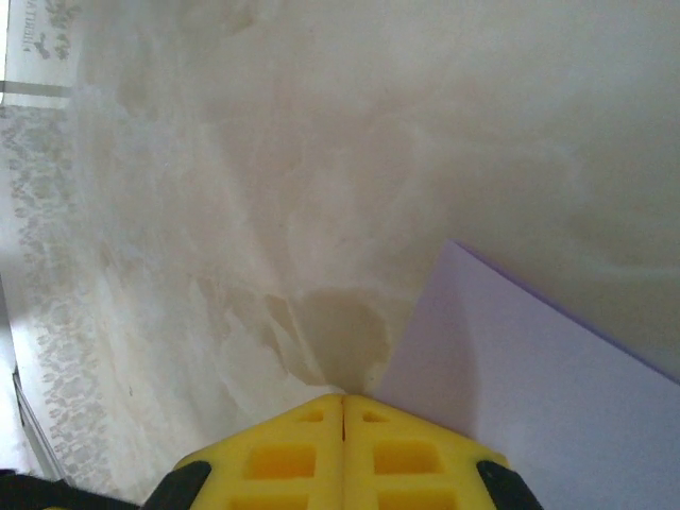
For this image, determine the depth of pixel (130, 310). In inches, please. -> 7.4 in
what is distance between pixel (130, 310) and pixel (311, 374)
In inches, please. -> 4.8 in
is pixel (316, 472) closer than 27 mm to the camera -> no
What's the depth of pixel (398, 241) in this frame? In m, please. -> 0.078 m
